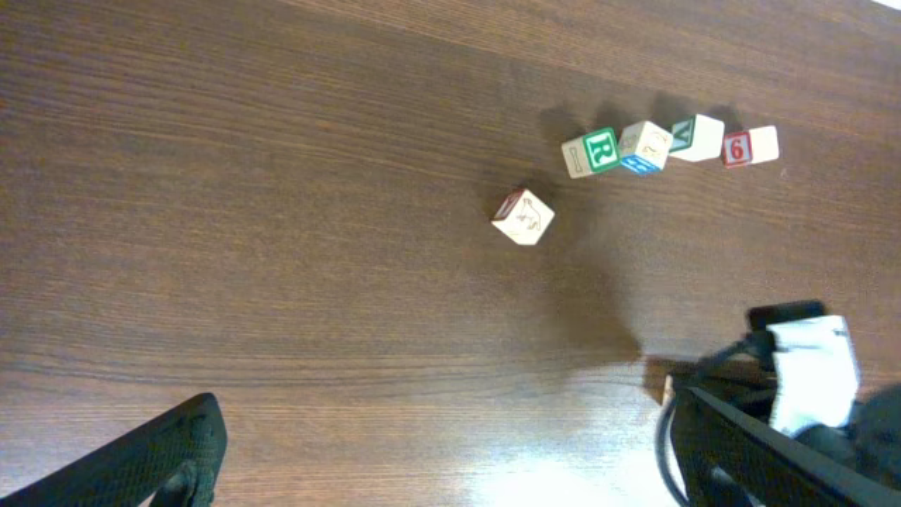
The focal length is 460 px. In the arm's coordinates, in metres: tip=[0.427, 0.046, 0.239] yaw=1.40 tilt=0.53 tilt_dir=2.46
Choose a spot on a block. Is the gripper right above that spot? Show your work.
Block: at (524, 217)
Spot straight below the gripper: (355, 301)
Error right in the picture: about 0.120 m
Error up in the picture: about 0.062 m
Picture right, in the arm's axes = (cos(yaw), sin(yaw)) = (cos(1.40), sin(1.40)) = (0.170, 0.985)
Picture up, in the arm's axes = (-sin(yaw), cos(yaw)) = (-0.985, 0.170)
Move = error right * picture right + error up * picture up = 0.120 * (0.170, 0.985) + 0.062 * (-0.985, 0.170) = (-0.041, 0.129) m
Goal = tip + move = (0.427, 0.046) + (-0.041, 0.129) = (0.386, 0.175) m
Length of the move = sqrt((-0.041)^2 + 0.129^2) = 0.135 m
Lined up (within 0.02 m)? 0.135 >= 0.02, so no
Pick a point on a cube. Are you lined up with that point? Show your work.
Cube: at (645, 141)
Spot straight below the gripper: (355, 301)
Error right in the picture: about 0.226 m
Error up in the picture: about 0.127 m
Picture right, in the arm's axes = (cos(yaw), sin(yaw)) = (cos(1.40), sin(1.40)) = (0.170, 0.985)
Picture up, in the arm's axes = (-sin(yaw), cos(yaw)) = (-0.985, 0.170)
Move = error right * picture right + error up * picture up = 0.226 * (0.170, 0.985) + 0.127 * (-0.985, 0.170) = (-0.087, 0.244) m
Goal = tip + move = (0.427, 0.046) + (-0.087, 0.244) = (0.340, 0.290) m
Length of the move = sqrt((-0.087)^2 + 0.244^2) = 0.259 m
Lined up (within 0.02 m)? 0.259 >= 0.02, so no
